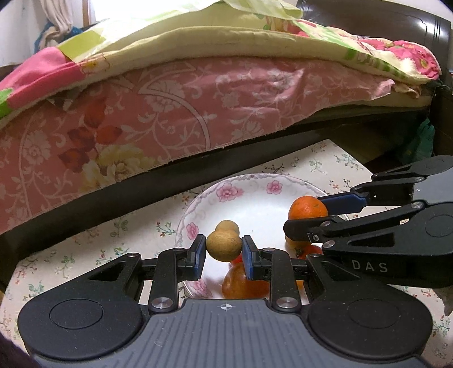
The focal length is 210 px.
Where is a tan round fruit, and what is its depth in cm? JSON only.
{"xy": [224, 244], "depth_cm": 14.1}
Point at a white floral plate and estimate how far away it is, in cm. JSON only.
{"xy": [255, 201], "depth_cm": 25.7}
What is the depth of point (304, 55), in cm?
27.5
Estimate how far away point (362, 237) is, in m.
0.09
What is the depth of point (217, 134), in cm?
25.6
